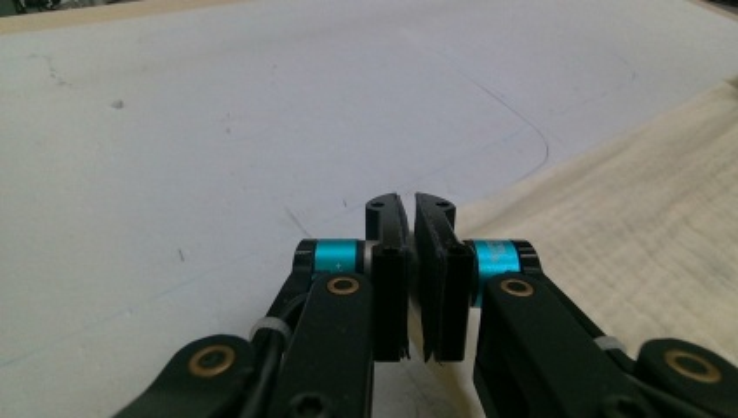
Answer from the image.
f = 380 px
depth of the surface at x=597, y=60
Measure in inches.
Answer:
10.8 in
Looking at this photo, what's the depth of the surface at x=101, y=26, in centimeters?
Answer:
23.3 cm
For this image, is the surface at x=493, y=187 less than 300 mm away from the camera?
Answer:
yes
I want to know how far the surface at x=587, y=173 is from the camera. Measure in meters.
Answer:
0.191 m
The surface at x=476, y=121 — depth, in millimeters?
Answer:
209 mm
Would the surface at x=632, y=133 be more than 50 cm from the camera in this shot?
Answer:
no
